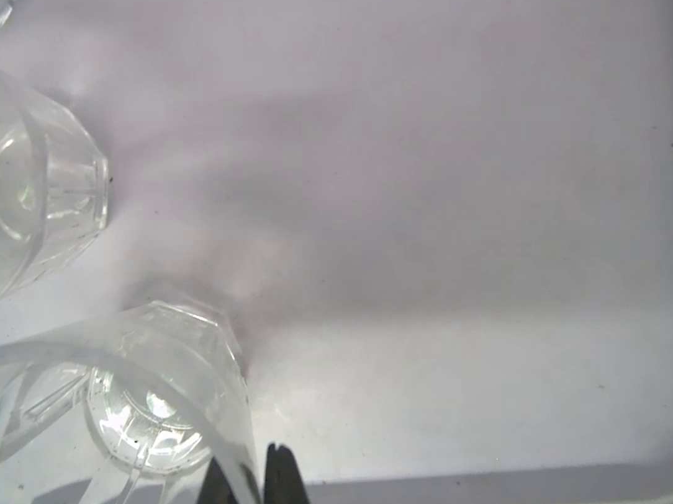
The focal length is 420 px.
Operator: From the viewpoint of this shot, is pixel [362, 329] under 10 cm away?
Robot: no
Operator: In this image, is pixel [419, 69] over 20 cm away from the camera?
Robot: no
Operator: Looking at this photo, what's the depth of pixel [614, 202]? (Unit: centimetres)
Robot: Maybe 17.0 cm.
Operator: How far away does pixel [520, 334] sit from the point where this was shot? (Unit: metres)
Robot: Depth: 0.174 m.
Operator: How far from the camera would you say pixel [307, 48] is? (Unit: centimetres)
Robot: Looks like 15.4 cm.
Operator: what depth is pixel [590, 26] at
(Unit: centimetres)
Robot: Close to 16.2 cm.
